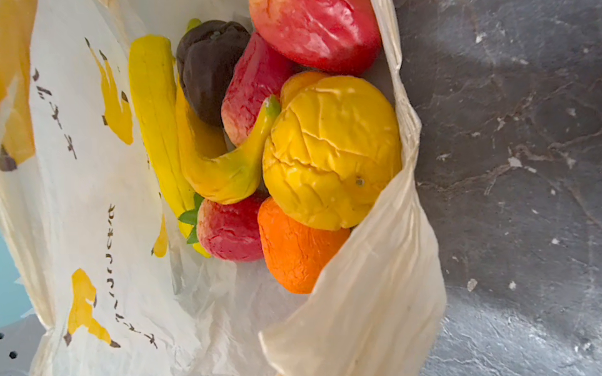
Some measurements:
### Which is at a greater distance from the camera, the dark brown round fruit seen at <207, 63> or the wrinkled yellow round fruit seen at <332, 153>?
The dark brown round fruit

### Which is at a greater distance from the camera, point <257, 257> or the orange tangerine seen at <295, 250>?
Point <257, 257>

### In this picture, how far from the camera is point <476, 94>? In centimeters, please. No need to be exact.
17 cm

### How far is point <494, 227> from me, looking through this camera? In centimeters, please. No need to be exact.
17 cm

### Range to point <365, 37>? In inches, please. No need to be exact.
8 in

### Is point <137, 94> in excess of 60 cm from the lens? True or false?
False

